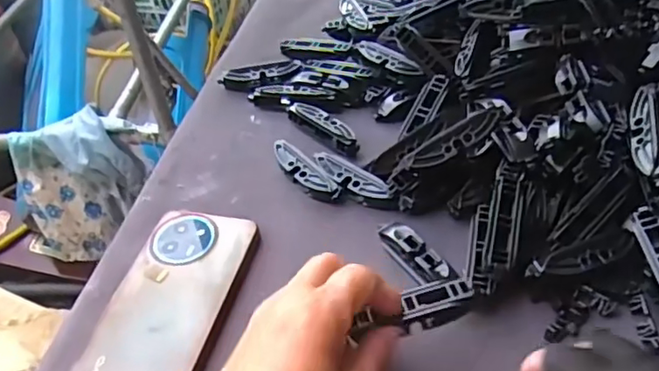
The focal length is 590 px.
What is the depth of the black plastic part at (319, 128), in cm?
50.7
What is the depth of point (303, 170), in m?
0.460
